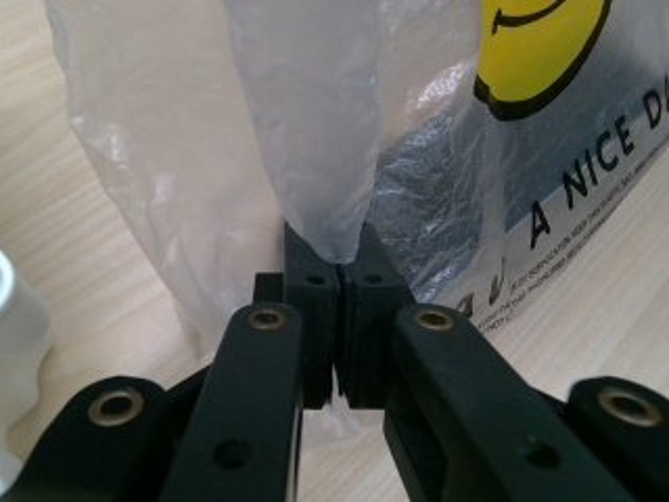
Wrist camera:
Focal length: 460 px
Input: Depth reading at the surface at (x=214, y=385)?
Output: 59 mm
Input: I want to know how far the surface at (x=9, y=216) is from the surface at (x=15, y=145).
Output: 43 mm
Input: Checking: how far is the surface at (x=9, y=216) from my camera right now?
Output: 189 mm
Input: What distance is the surface at (x=15, y=145) from the camera at?
Output: 208 mm
Input: For the surface at (x=343, y=434) and the surface at (x=408, y=431), whose distance to the camera is larger?
Output: the surface at (x=343, y=434)
Input: Tell me the distance from the viewpoint to the surface at (x=113, y=287).
Output: 181 mm
